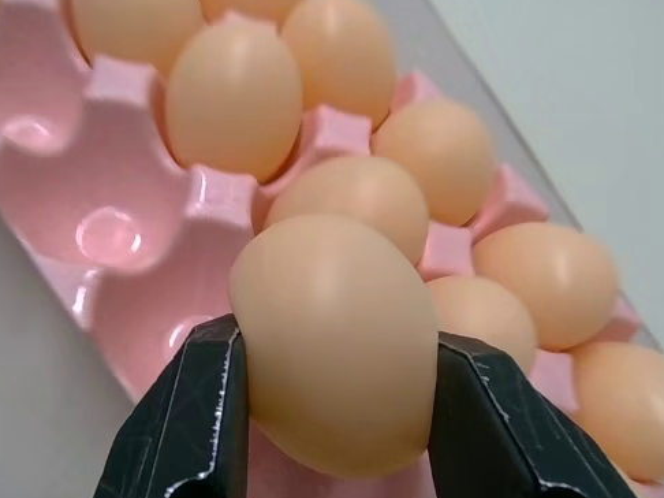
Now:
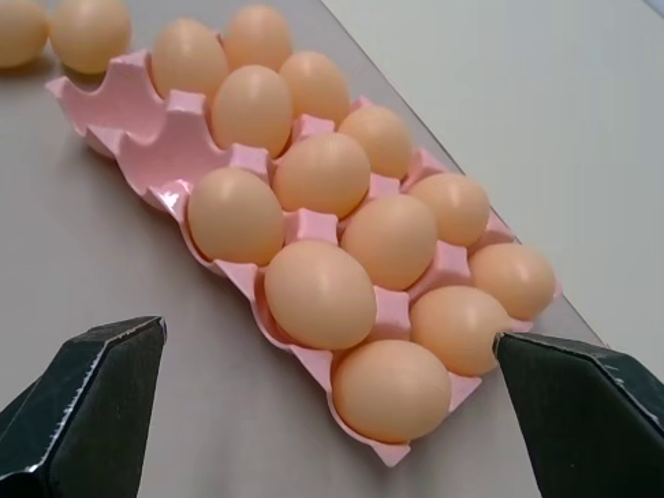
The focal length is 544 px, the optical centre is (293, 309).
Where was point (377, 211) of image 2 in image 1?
[437, 307]
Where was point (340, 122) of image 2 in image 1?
[381, 122]
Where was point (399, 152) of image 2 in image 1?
[473, 178]
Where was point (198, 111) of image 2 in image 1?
[140, 99]
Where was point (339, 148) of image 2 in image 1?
[378, 190]
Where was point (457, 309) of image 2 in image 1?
hidden
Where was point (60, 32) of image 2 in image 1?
out of view
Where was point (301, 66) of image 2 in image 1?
[322, 18]
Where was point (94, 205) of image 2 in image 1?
out of view
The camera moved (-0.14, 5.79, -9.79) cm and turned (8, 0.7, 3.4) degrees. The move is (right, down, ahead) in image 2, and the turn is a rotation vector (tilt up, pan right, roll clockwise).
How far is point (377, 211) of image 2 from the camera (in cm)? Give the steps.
In image 1: (437, 307)
Lens distortion: small
Corrected for the turn = (437, 307) rotated by (-8, -0.7, -3.4) degrees = (433, 375)
Disparity in y = 375 − 211 = 164 px
Pixels from centre = 375 − 309 = 66 px
Depth = (focal length × move down − pixels from centre × move ahead) ÷ disparity = (544 × 5.79 − 66 × (-9.79)) ÷ 164 = (3149.76 − (-646.14)) ÷ 164 = 3795.9 ÷ 164 = 23.1 cm
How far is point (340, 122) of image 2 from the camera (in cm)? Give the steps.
In image 1: (381, 122)
Lens distortion: small
Corrected for the turn = (381, 122) rotated by (-8, -0.7, -3.4) degrees = (362, 199)
Disparity in y = 199 − 122 = 77 px
Pixels from centre = 199 − 309 = -110 px
Depth = (focal length × move down − pixels from centre × move ahead) ÷ disparity = (544 × 5.79 − (-110) × (-9.79)) ÷ 77 = (3149.76 − 1076.9) ÷ 77 = 2072.86 ÷ 77 = 26.9 cm
